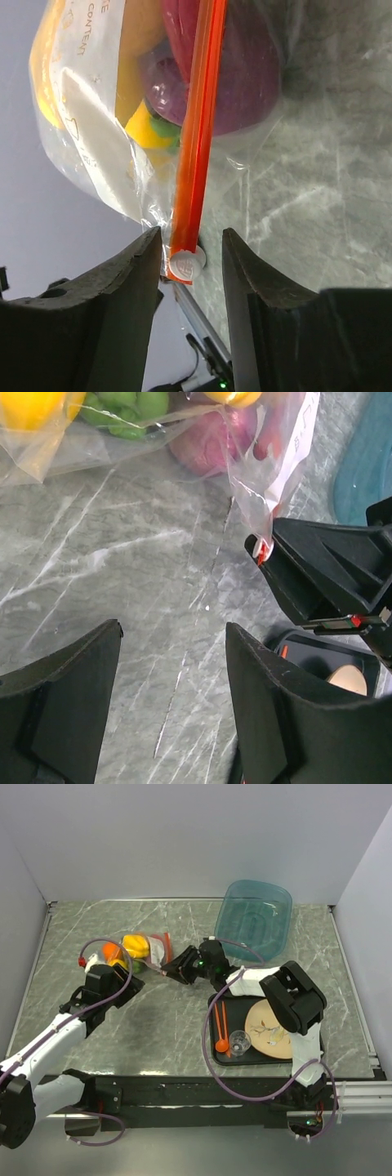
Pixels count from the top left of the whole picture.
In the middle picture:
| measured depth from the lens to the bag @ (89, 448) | 8.6 in. |
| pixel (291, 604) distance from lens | 9.7 in. |
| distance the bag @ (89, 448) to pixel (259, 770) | 8.6 in. |
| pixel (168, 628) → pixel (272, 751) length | 8.5 in. |
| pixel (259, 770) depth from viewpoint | 3.3 in. |
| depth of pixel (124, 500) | 9.5 in. |
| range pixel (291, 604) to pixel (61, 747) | 7.8 in. |
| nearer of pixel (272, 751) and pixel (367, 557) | Pixel (272, 751). |
